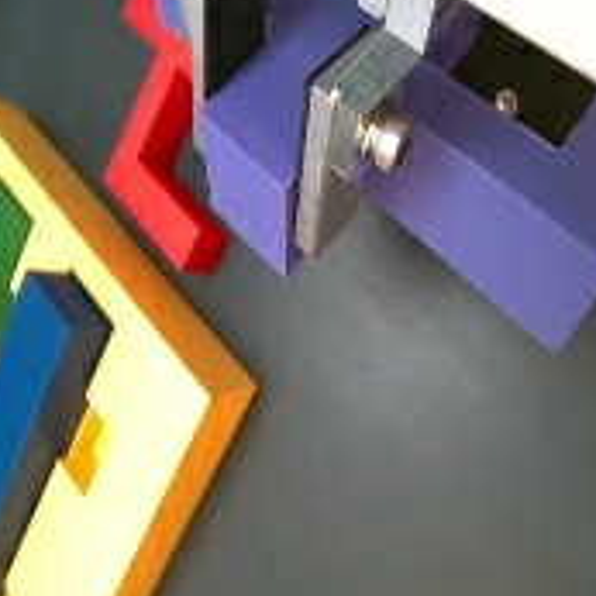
(1) What depth would a depth sensor at the camera report for pixel x=418, y=484? [inches]
Solution: 10.4 inches
(2) Looking at this photo, what's the depth of pixel x=566, y=549? [inches]
Solution: 9.5 inches
(3) How far is pixel x=142, y=322 from me, looking through this camera? [inches]
Solution: 10.1 inches
(4) Tell me whether pixel x=139, y=180 is closer to the camera than pixel x=194, y=29.
Solution: No
(5) is pixel x=29, y=411 further away than 7 inches from cam
Solution: Yes
